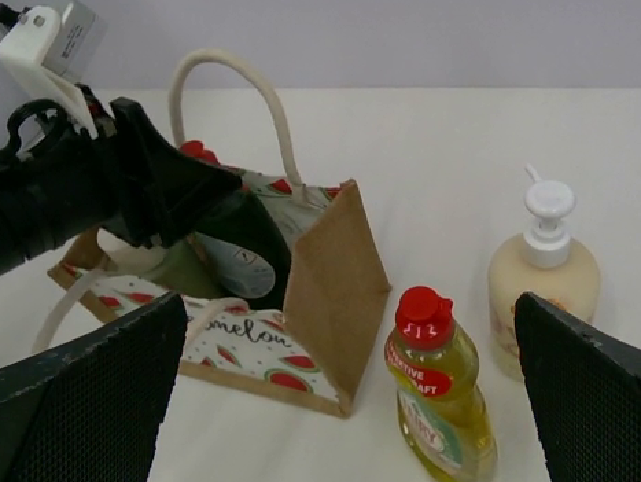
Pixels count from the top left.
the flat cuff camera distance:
Not in the image.
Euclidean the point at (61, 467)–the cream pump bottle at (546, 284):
321 mm.
